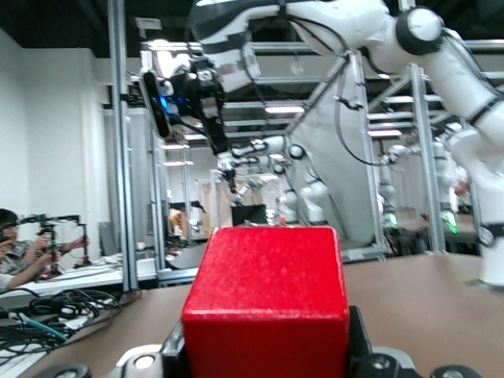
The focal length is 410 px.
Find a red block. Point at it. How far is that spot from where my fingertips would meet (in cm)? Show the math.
Where the fingertips would meet: pixel (272, 325), depth: about 16.4 cm
Red block: pixel (266, 315), depth: about 11.7 cm
Ahead = object depth - fingertip depth = 11.7 - 16.4 = -4.7 cm
Right of the fingertips: about 0.1 cm
Down from the fingertips: about -2.1 cm
Distance = sqrt(ahead^2 + right^2 + down^2) = sqrt((-4.7)^2 + 0.1^2 + (-2.1)^2) = 5.1 cm
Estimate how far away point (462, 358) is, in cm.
55.8
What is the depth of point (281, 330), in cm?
11.7
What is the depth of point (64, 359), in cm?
74.1
